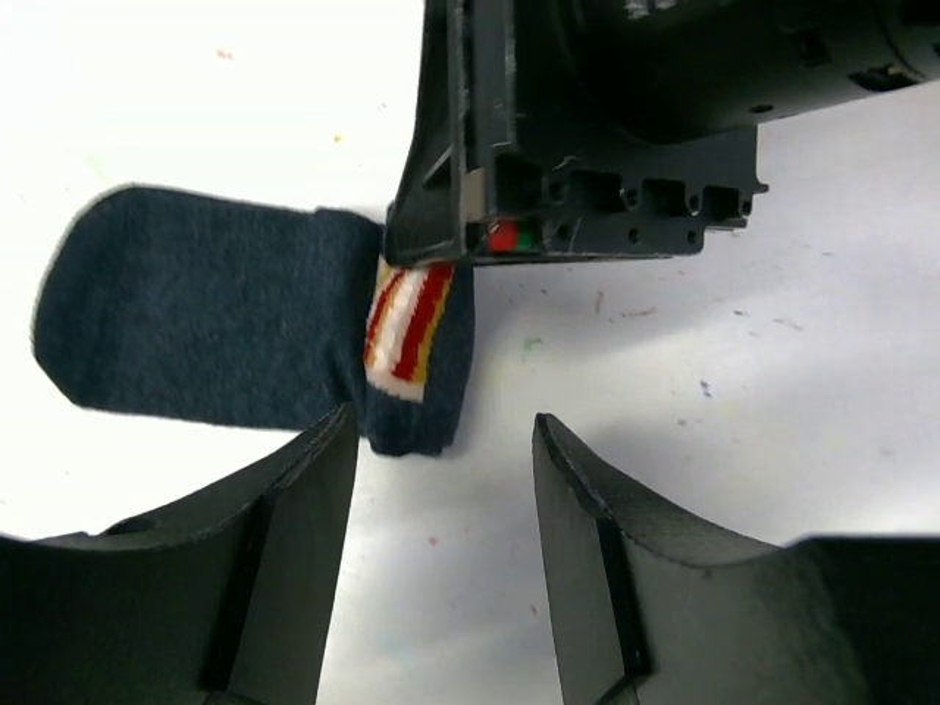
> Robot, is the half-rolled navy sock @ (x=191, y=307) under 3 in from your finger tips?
Nope.
